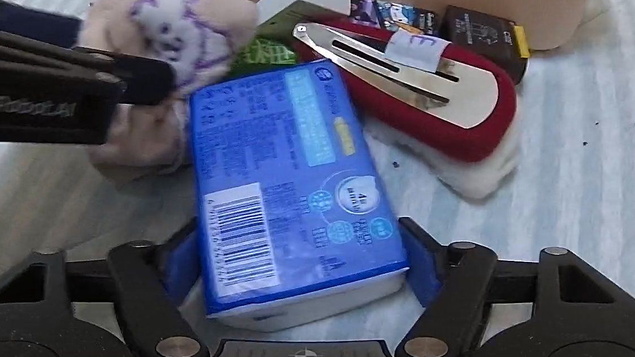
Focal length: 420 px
- If the image were rotated 180 degrees, which side of the blue tissue pack at (291,179) would the large silver hair clip at (397,77) be on, right or left?
= left
- Which side of the large silver hair clip at (397,77) is the blue tissue pack at (291,179) on, right or left?
= left
